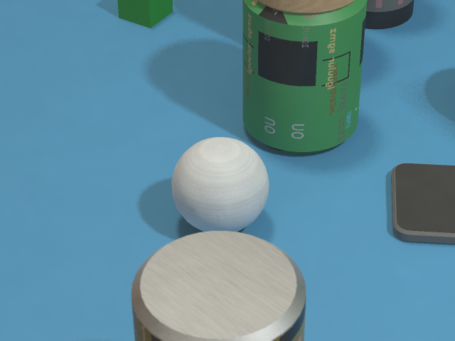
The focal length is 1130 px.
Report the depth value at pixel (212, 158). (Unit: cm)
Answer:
63.5 centimeters
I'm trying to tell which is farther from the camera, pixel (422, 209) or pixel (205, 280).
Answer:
Pixel (422, 209)
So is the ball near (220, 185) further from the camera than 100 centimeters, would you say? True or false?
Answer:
False
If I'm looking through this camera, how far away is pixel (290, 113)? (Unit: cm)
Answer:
70.4 centimeters
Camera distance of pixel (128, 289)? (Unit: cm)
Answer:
63.2 centimeters
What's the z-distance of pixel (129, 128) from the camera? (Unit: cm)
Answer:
75.3 centimeters
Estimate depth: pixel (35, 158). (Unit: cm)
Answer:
72.8 centimeters
